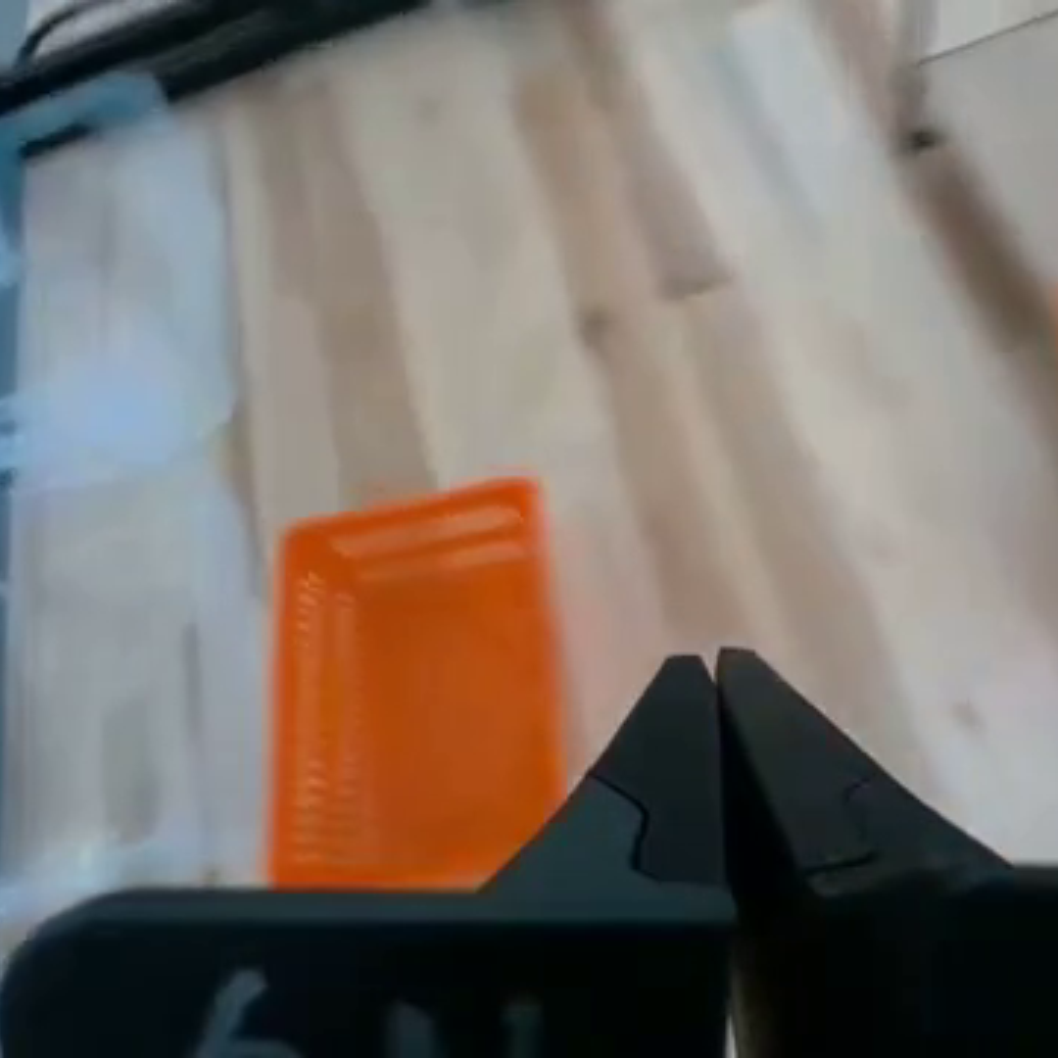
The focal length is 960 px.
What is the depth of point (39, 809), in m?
0.442
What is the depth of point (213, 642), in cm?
46.0
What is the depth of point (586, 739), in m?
0.401
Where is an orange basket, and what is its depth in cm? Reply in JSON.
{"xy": [418, 789], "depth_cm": 40.5}
